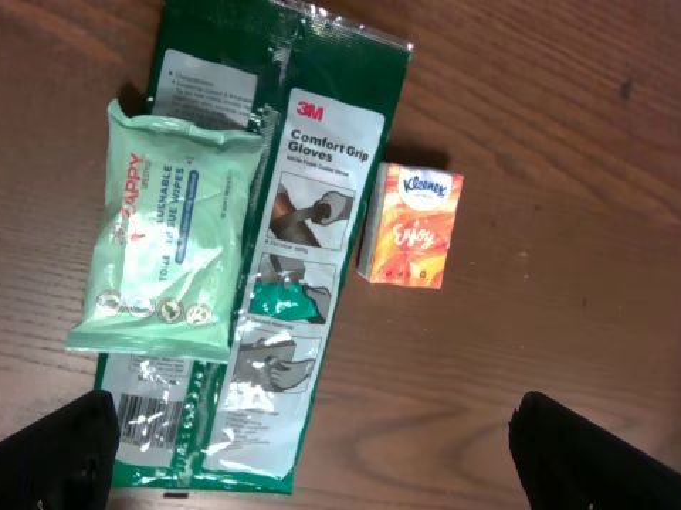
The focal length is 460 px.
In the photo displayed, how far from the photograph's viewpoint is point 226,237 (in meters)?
0.239

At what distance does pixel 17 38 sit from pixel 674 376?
562 millimetres

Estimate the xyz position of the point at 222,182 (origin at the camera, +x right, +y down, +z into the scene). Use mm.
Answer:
(-61, -37, 232)

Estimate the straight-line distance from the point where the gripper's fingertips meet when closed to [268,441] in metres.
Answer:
0.221

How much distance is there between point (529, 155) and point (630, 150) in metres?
0.094

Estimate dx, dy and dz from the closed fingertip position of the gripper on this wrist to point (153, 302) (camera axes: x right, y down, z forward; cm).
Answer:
(-9.1, -0.9, 14.1)

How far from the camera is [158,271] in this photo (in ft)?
0.758

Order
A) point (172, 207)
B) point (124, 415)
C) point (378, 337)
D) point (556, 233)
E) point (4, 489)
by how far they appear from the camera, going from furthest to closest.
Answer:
point (556, 233)
point (378, 337)
point (124, 415)
point (172, 207)
point (4, 489)

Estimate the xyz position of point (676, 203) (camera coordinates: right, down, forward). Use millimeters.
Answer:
(274, -42, 391)

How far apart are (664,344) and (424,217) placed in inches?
11.77

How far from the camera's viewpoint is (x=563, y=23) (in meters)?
0.318

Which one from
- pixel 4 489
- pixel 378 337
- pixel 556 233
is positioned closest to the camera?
pixel 4 489

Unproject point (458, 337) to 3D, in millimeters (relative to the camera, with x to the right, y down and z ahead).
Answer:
(87, 62, 347)

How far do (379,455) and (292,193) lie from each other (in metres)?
0.212

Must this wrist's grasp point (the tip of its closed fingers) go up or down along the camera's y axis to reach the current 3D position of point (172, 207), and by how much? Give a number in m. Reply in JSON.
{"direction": "up", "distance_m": 0.057}

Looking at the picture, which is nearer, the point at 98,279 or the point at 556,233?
the point at 98,279

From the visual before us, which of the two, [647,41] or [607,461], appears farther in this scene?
[647,41]

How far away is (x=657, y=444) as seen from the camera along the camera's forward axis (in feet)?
1.491

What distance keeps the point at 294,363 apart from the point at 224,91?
0.164m

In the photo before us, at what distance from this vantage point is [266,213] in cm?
25.9

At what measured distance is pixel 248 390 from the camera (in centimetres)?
28.0

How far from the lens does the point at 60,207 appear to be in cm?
23.8

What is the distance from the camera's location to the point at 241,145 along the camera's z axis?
24.0 centimetres

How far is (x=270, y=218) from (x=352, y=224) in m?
0.052

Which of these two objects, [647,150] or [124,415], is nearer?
[124,415]

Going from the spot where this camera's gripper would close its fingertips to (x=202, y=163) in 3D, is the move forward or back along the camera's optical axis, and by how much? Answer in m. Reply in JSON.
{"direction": "forward", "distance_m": 0.131}

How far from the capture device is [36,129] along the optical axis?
22.6 centimetres
